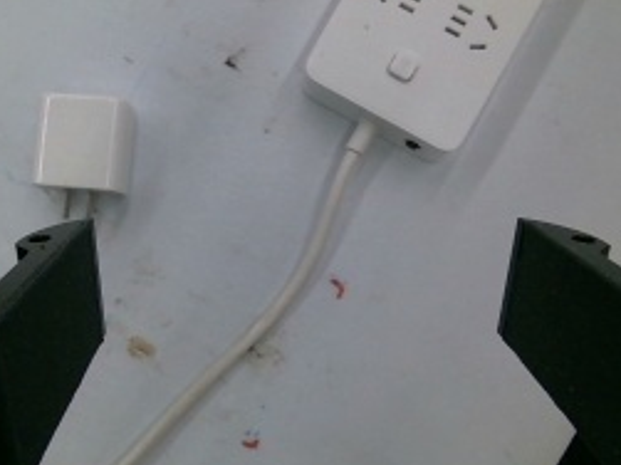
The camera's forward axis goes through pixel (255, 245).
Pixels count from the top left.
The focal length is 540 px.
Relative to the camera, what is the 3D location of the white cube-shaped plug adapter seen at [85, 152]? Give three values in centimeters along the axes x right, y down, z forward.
-8.8, -4.8, 27.8
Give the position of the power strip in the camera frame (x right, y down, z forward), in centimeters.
9.0, -11.8, 26.2
